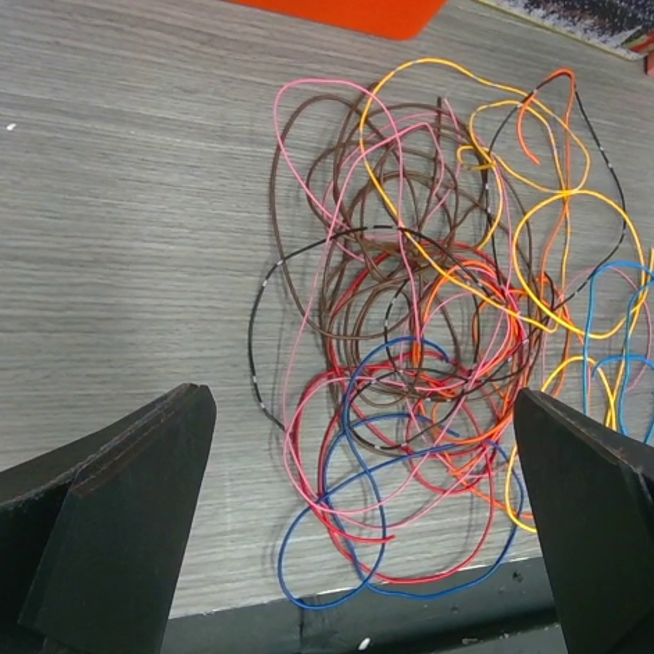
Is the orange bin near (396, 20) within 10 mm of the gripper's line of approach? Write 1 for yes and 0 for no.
0
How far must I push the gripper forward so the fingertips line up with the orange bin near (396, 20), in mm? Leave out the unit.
228
